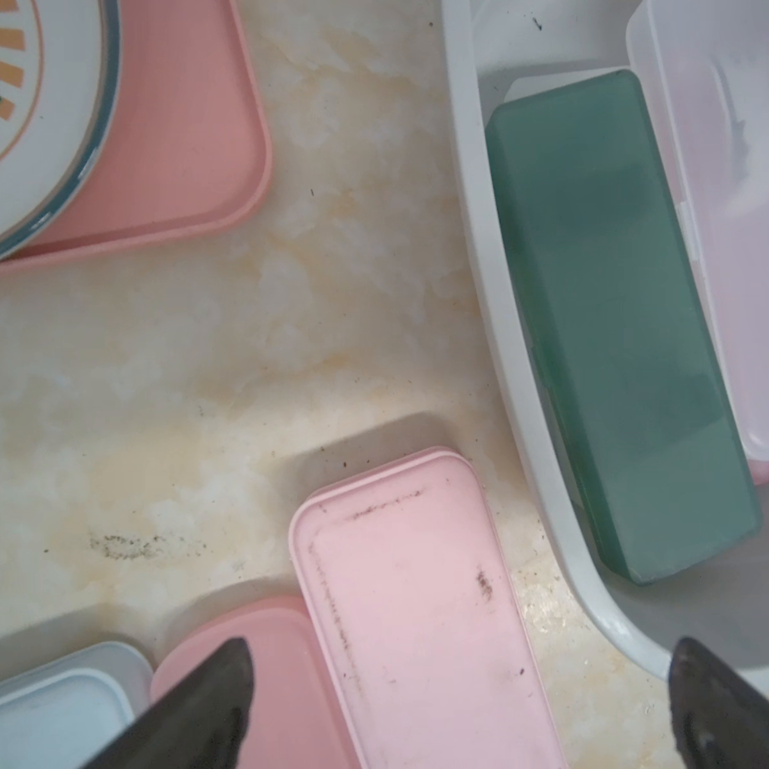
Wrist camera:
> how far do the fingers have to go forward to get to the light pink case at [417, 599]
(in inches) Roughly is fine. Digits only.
3
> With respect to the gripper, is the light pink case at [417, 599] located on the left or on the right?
left
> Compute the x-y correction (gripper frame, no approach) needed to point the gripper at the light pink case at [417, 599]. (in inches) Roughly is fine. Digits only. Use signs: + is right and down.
(-1, 3)
